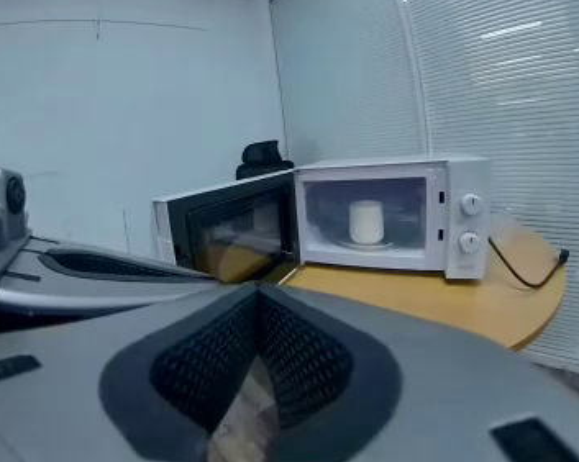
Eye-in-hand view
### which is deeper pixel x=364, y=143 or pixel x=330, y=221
pixel x=364, y=143

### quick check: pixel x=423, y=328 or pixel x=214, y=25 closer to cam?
pixel x=423, y=328

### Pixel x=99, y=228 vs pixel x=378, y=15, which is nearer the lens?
pixel x=378, y=15

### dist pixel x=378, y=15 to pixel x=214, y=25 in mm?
1435 mm

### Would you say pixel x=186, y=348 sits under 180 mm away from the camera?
yes

